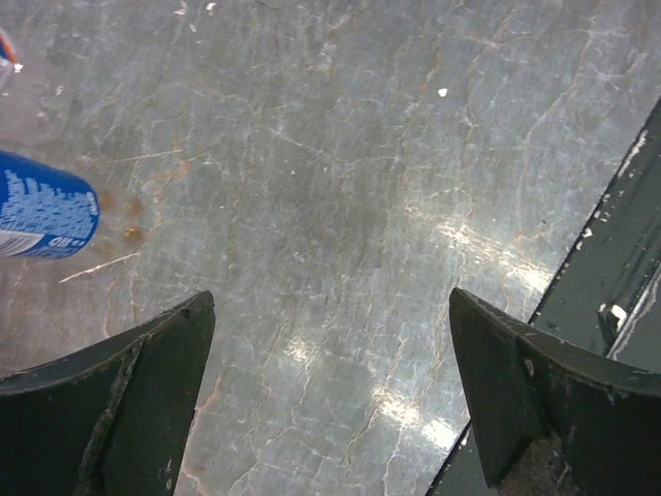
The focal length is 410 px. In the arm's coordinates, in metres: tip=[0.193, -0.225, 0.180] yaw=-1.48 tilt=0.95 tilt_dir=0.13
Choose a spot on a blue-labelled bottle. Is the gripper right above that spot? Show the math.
Blue-labelled bottle: pixel (58, 214)
Where the gripper would land: (343, 292)
Gap right in the image ≈ -0.154 m
Gap up in the image ≈ 0.044 m
Image right, in the arm's axes = (cos(yaw), sin(yaw)) = (cos(-1.48), sin(-1.48)) = (0.091, -0.996)
Image up, in the arm's axes = (-sin(yaw), cos(yaw)) = (0.996, 0.091)
Move = gap right × image right + gap up × image up = -0.154 × (0.091, -0.996) + 0.044 × (0.996, 0.091) = (0.030, 0.157) m
Goal = tip + move = (0.193, -0.225) + (0.030, 0.157) = (0.223, -0.068) m
Distance to move = √(0.030² + 0.157²) = 0.160 m
Lined up (within 0.02 m)? 0.160 ≥ 0.02, so no
